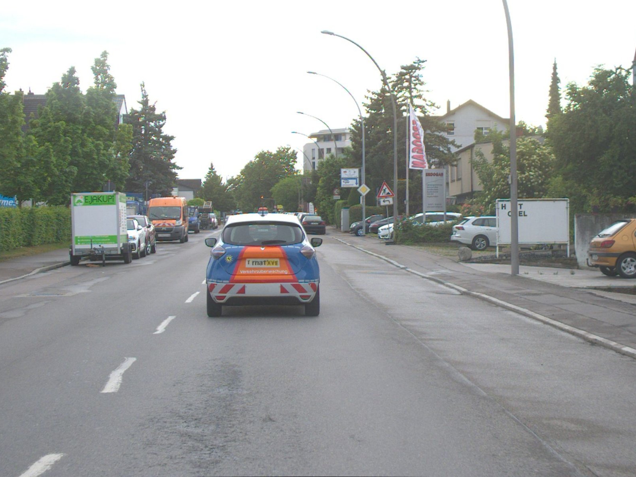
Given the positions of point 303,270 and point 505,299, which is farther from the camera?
point 505,299

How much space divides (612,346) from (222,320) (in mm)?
5856

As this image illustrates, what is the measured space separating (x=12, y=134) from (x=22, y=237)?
4.68 metres

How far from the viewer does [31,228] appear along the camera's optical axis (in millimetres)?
51657

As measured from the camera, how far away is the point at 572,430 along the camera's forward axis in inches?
388

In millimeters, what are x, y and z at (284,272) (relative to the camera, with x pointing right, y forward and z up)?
(-479, 19554, -489)

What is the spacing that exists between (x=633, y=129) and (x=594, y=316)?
25.3 meters

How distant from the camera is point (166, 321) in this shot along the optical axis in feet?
65.0

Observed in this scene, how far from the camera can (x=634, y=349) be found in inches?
616

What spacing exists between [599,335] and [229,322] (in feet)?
17.2

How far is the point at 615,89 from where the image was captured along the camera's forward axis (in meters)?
45.4

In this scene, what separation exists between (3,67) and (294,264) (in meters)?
28.4

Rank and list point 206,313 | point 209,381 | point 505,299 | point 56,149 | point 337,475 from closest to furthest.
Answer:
point 337,475 → point 209,381 → point 206,313 → point 505,299 → point 56,149

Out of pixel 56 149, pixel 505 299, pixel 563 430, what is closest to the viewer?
pixel 563 430

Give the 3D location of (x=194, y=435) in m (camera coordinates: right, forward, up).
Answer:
(-0.85, 9.40, -1.35)

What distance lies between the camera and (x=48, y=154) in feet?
179

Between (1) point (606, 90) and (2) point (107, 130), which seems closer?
(1) point (606, 90)

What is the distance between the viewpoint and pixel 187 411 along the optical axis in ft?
35.1

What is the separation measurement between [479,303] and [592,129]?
74.3 feet

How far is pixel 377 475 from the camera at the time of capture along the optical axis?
316 inches

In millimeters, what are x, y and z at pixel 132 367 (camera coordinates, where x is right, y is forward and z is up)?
(-1892, 13905, -1310)

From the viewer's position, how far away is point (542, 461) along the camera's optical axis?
867 cm
